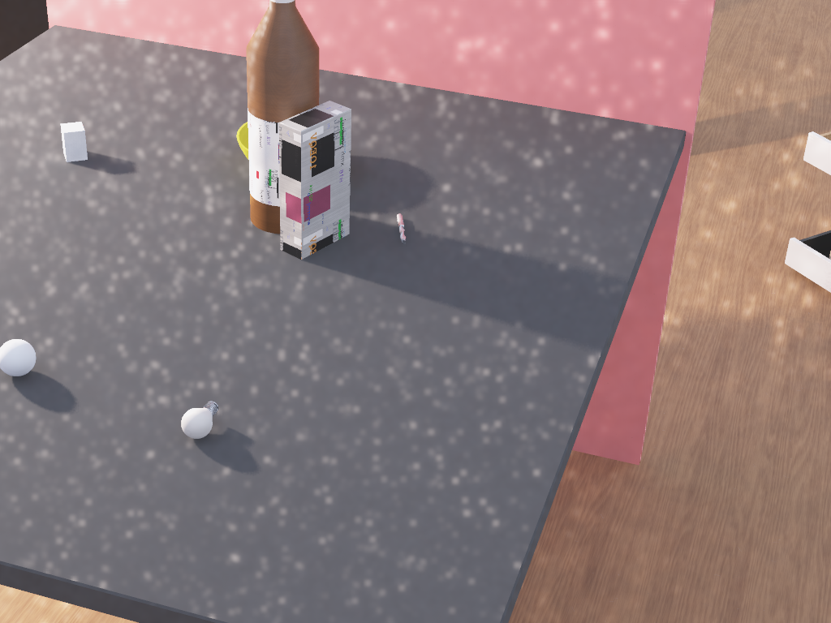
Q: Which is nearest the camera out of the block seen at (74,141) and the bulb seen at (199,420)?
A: bulb
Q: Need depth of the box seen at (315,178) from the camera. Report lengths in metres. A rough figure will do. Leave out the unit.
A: 1.7
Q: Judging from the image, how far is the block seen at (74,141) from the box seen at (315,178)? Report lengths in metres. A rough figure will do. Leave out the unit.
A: 0.4
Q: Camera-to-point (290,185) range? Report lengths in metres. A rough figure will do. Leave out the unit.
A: 1.7
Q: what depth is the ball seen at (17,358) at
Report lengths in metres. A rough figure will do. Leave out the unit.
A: 1.5
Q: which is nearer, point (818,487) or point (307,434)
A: point (307,434)
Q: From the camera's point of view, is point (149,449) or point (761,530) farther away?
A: point (761,530)
